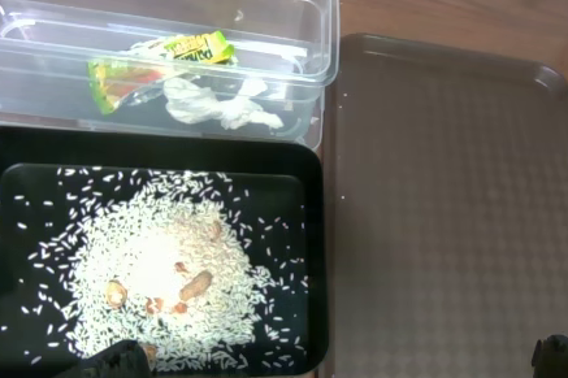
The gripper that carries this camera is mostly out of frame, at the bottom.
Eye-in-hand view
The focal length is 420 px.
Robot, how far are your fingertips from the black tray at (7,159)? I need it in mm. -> ~370mm
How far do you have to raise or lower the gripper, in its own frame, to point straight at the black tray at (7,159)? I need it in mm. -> 39mm down
